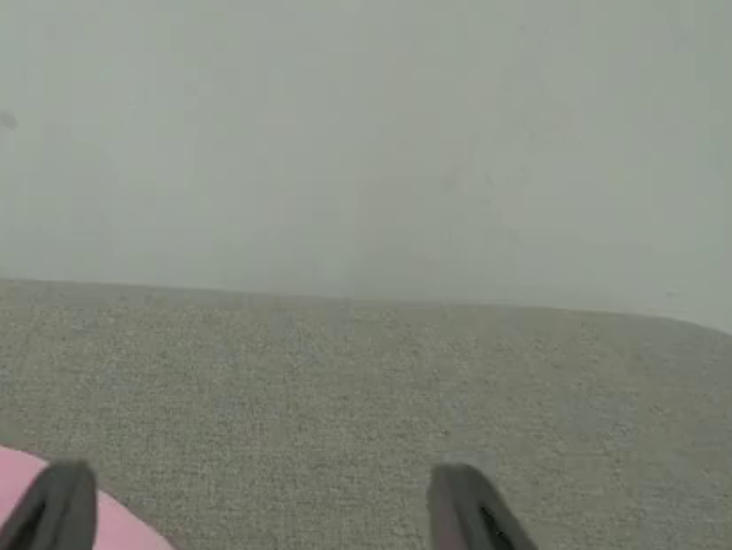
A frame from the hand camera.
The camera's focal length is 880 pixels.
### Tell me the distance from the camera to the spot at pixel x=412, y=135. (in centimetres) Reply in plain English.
Somewhere near 52.9 cm.

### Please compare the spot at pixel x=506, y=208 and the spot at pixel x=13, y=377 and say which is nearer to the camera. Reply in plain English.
The spot at pixel x=13, y=377 is closest.

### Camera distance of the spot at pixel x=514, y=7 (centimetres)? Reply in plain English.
About 50.0 cm from the camera.

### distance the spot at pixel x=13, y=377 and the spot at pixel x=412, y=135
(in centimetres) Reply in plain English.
The distance is about 28.6 cm.

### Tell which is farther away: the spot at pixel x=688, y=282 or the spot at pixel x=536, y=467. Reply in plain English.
The spot at pixel x=688, y=282 is the farther one.

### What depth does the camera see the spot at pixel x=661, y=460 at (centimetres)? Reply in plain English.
Its depth is about 35.0 cm.

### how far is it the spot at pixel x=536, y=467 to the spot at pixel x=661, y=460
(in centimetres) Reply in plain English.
approx 5.7 cm

